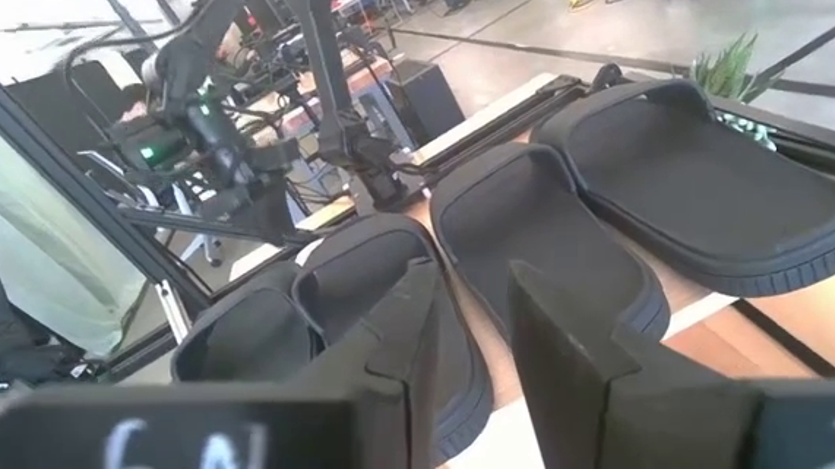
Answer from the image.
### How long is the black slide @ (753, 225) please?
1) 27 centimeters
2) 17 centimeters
2

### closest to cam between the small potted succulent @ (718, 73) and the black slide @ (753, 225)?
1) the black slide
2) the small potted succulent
1

